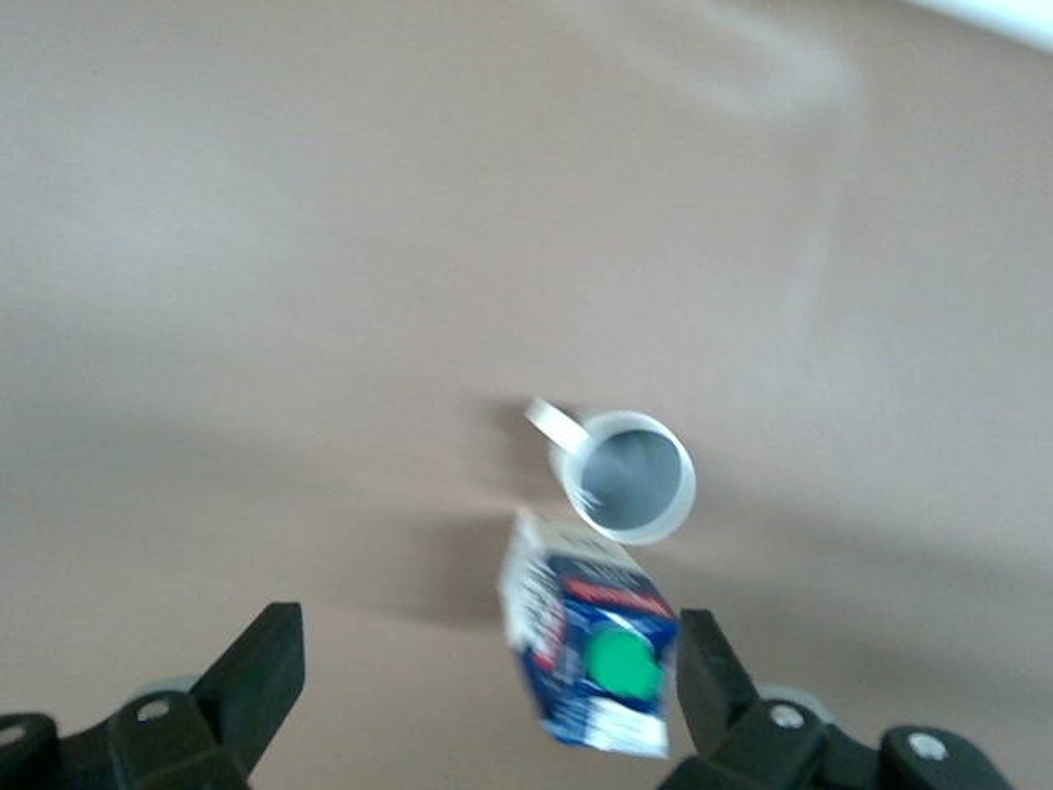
Given a maximum jaw aperture of 0.071 m, is the green cap @ (619, 657) too wide to be grasped between the jaws?
no
Would carrying the green cap @ (619, 657) to the cup move it farther from the camera or closer to the camera?
farther
With respect to the image's vertical axis, is the cup displaced down or up from the green cap @ (619, 657)?
up
